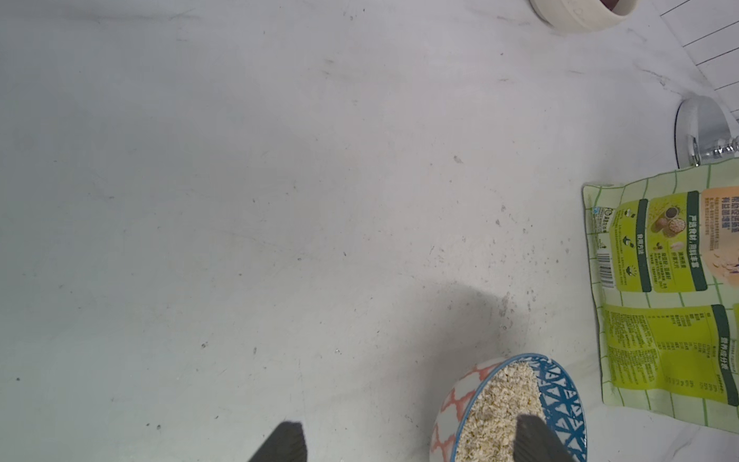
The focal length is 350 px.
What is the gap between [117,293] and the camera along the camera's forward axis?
0.166 meters

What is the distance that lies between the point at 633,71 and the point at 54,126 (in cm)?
54.0

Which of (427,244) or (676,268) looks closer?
(427,244)

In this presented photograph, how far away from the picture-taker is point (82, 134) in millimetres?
164

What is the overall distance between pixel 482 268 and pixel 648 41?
411 millimetres

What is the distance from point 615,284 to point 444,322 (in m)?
0.193

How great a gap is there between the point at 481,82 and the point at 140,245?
256mm

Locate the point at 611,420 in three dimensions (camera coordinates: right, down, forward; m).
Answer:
(0.249, 0.182, 0.348)

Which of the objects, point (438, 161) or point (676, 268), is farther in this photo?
point (676, 268)

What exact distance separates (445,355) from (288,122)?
179mm

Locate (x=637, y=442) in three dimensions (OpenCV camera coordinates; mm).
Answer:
(294, 217, 369)

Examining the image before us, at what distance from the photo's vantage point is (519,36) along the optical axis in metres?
0.310

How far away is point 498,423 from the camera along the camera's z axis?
0.207 meters

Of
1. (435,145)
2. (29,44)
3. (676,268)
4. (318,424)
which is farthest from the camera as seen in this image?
(676,268)

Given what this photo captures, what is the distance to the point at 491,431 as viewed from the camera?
0.206 metres

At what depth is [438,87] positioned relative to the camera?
263 millimetres

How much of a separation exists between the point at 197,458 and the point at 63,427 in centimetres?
5.5

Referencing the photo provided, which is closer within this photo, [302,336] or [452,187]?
[302,336]

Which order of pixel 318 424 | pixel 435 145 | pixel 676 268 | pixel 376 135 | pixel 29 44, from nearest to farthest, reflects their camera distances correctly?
1. pixel 29 44
2. pixel 318 424
3. pixel 376 135
4. pixel 435 145
5. pixel 676 268

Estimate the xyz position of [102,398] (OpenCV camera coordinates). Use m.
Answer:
(-0.114, 0.068, 0.162)

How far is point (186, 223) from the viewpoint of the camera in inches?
7.09

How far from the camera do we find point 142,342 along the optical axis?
0.555 ft

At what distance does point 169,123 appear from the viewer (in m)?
0.179
